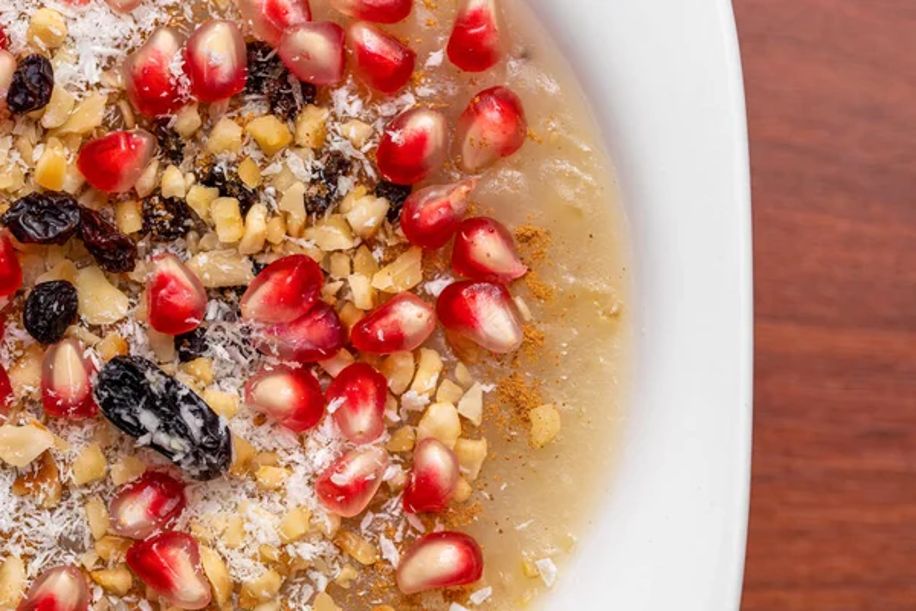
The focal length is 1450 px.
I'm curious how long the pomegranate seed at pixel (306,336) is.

About 1.1 centimetres.

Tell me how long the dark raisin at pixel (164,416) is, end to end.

About 1.9 centimetres.

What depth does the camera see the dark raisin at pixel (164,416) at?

About 17.2 centimetres.

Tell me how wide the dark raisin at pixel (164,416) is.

About 0.8 centimetres.

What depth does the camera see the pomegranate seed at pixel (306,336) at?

About 17.6 centimetres.

